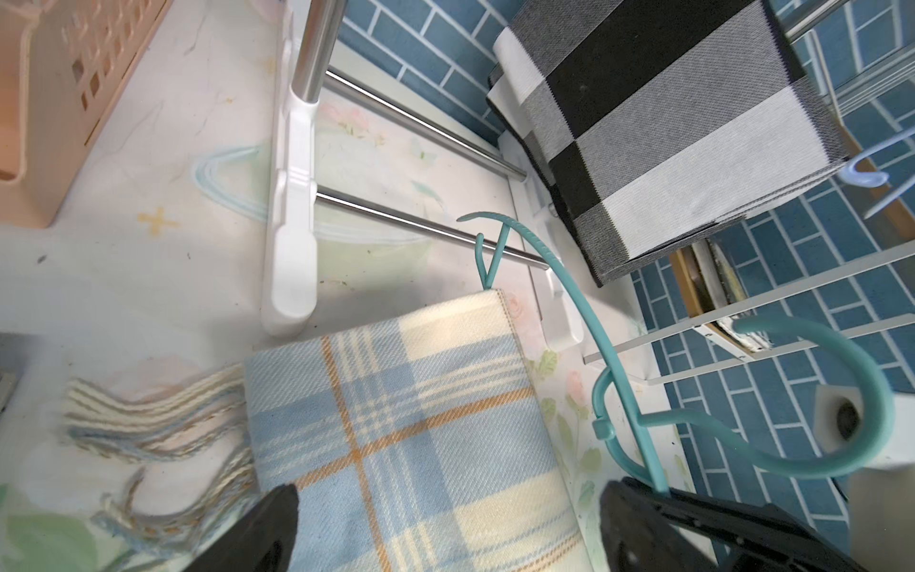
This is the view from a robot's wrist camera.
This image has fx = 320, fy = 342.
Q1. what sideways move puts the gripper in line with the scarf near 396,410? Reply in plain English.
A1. In the left-right direction, the scarf near 396,410 is displaced from the claw by 33 mm to the left.

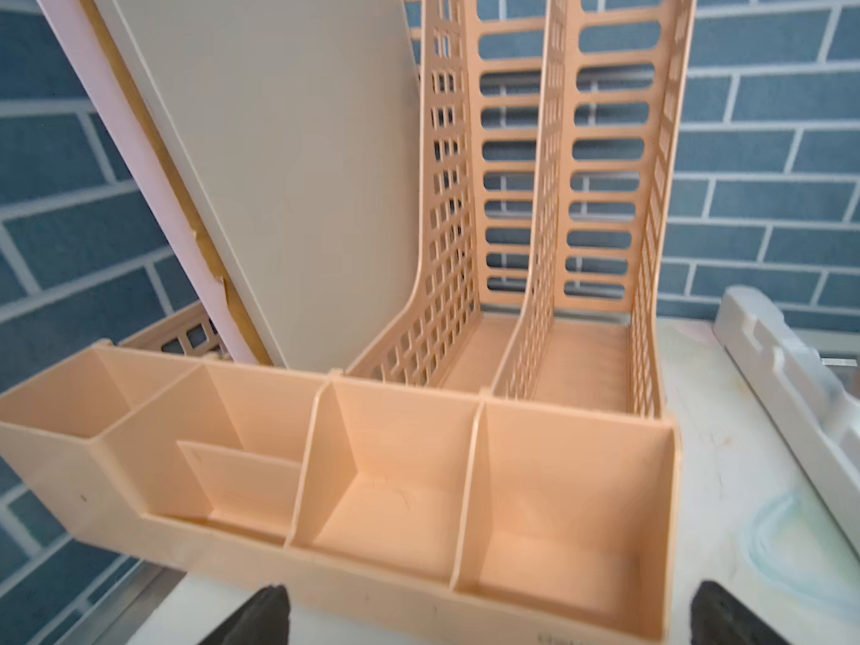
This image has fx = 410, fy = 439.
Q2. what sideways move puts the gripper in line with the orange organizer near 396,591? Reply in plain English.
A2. In the left-right direction, the orange organizer near 396,591 is displaced from the claw by 38 mm to the left.

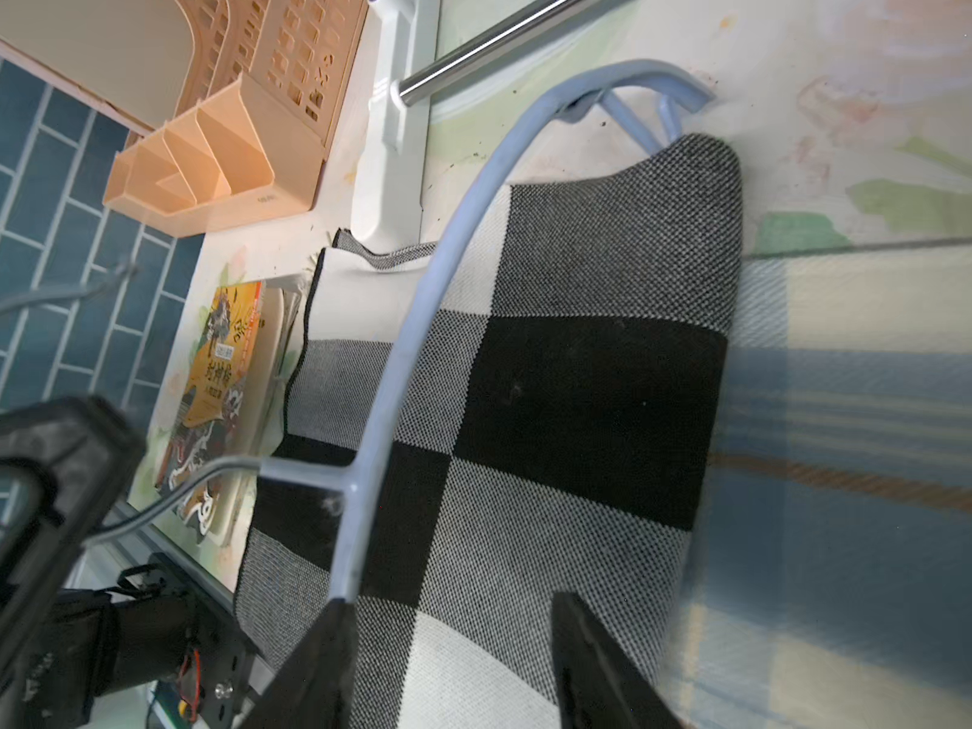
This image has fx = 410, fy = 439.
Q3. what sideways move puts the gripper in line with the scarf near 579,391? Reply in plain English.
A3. In the left-right direction, the scarf near 579,391 is displaced from the claw by 65 mm to the right.

